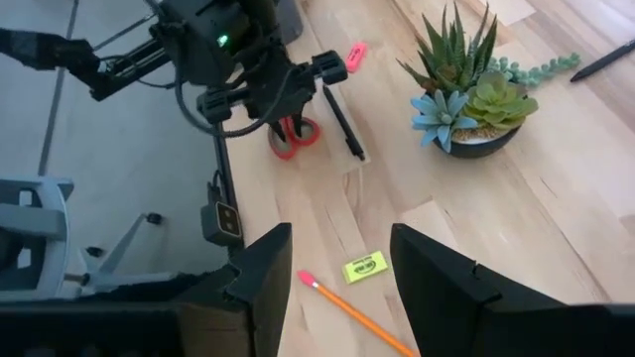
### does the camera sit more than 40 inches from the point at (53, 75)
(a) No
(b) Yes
b

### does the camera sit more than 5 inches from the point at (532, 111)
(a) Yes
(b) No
a

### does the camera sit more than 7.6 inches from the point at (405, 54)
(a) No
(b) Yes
b

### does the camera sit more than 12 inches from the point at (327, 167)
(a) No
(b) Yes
b

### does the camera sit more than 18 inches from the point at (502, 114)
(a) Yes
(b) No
b

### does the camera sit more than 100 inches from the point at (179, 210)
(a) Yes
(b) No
b

